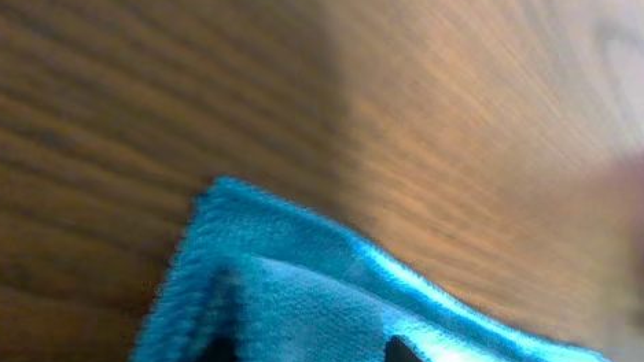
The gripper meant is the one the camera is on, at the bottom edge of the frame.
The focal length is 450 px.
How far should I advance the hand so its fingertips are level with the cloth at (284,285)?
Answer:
0.8 centimetres
